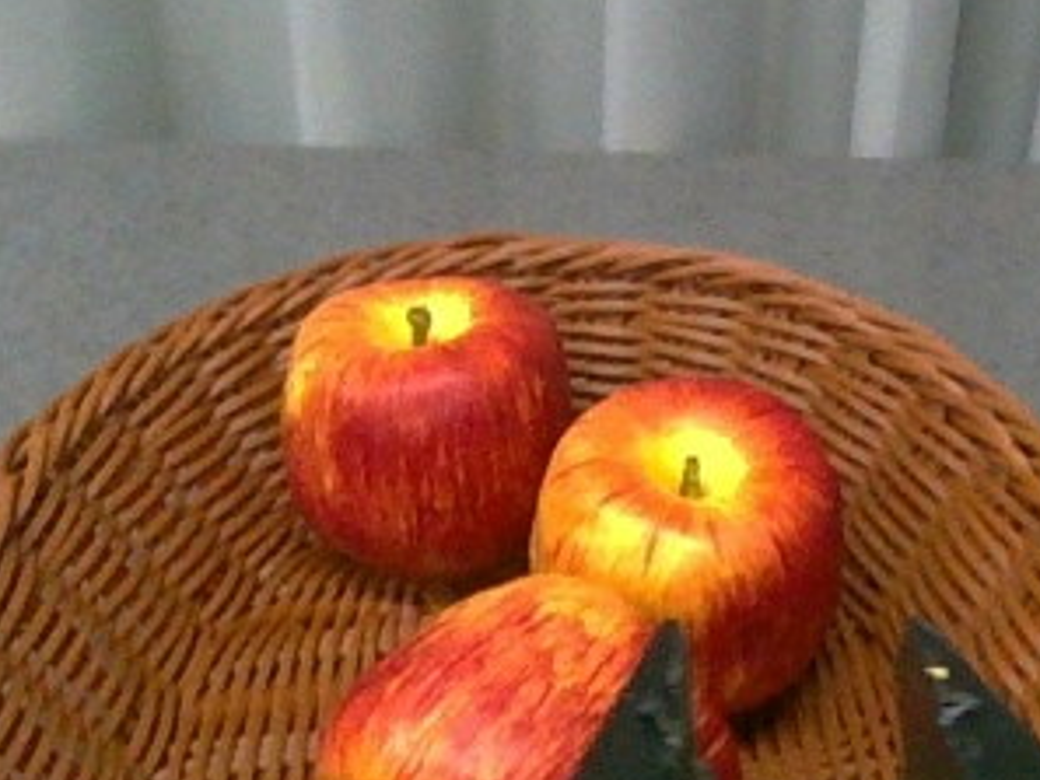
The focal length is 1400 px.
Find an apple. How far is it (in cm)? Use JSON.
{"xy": [425, 393], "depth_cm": 30.5}
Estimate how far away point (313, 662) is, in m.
0.327
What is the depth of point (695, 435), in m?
0.298
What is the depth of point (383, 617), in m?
0.336
